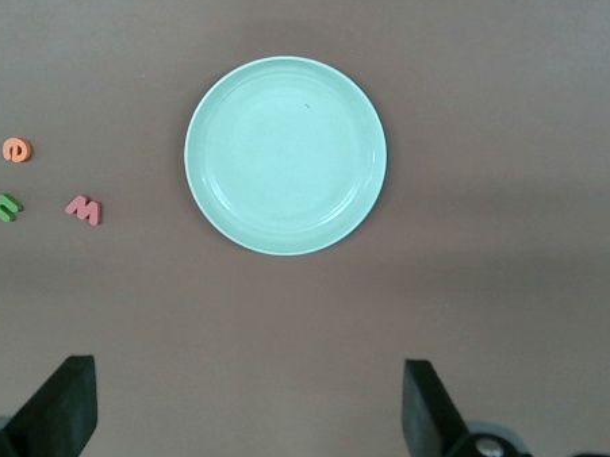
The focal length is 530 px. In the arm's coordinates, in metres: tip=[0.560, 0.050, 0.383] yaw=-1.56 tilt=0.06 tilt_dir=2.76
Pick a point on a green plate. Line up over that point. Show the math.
Green plate: pixel (286, 156)
Spot straight below the gripper: (282, 176)
Error right in the picture ≈ 0.004 m
Error up in the picture ≈ 0.021 m
Picture right, in the arm's axes = (cos(yaw), sin(yaw)) = (cos(-1.56), sin(-1.56)) = (0.011, -1.000)
Picture up, in the arm's axes = (-sin(yaw), cos(yaw)) = (1.000, 0.011)
Move = error right × picture right + error up × picture up = 0.004 × (0.011, -1.000) + 0.021 × (1.000, 0.011) = (0.021, -0.004) m
New position = tip + move = (0.560, 0.050) + (0.021, -0.004) = (0.581, 0.046) m
Length of the move = √(0.021² + (-0.004)²) = 0.021 m
Already lined up (within 0.02 m)? 0.021 ≥ 0.02, so no
